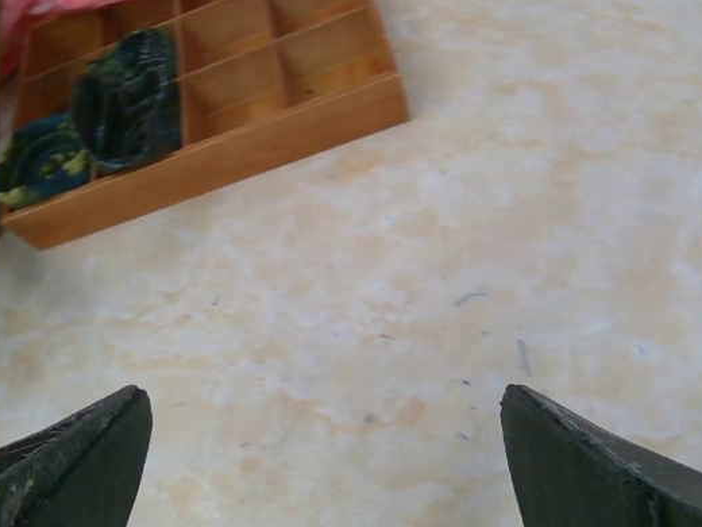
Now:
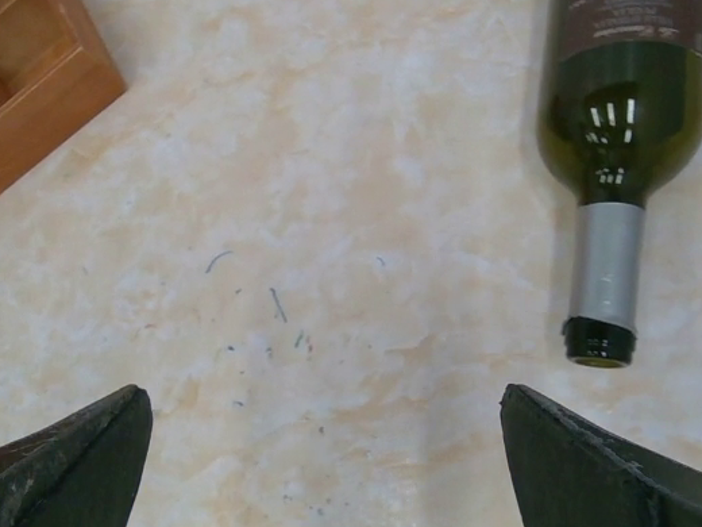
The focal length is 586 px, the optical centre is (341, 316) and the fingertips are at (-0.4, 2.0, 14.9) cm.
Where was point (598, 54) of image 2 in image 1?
out of view
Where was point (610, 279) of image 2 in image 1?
out of view
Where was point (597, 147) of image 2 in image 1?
out of view
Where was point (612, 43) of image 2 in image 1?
out of view
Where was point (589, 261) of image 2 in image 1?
out of view
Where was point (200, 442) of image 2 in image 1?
[413, 460]
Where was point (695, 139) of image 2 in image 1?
out of view
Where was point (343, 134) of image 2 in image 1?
[624, 223]
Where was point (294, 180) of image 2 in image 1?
[565, 249]
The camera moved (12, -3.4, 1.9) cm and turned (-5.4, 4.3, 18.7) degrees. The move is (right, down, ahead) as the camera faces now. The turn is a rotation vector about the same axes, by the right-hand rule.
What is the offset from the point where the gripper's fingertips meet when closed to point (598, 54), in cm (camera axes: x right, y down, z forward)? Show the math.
Same point in image 1: out of view, so can't triangulate
Depth by eye ≈ 25.1 cm
Right of the camera = (x − centre x) × depth / focal length = (598 − 341) × 25.1 / 586 = 11.0 cm
Down from the camera = (y − centre y) × depth / focal length = (54 − 316) × 25.1 / 586 = -11.2 cm
From the fingertips = (right, down, depth) − fingertips = (11.0, -11.2, 25.1) − (-0.4, 2.0, 14.9) = (11.4, -13.2, 10.2) cm
If I closed now, would that point be between the fingertips? no
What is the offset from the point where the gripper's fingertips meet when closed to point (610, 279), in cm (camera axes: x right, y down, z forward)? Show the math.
Same point in image 1: out of view, so can't triangulate
Depth by eye ≈ 24.6 cm
Right of the camera = (x − centre x) × depth / focal length = (610 − 341) × 24.6 / 586 = 11.3 cm
Down from the camera = (y − centre y) × depth / focal length = (279 − 316) × 24.6 / 586 = -1.6 cm
From the fingertips = (right, down, depth) − fingertips = (11.3, -1.6, 24.6) − (-0.4, 2.0, 14.9) = (11.7, -3.6, 9.7) cm
If I closed now, would that point be between the fingertips? no
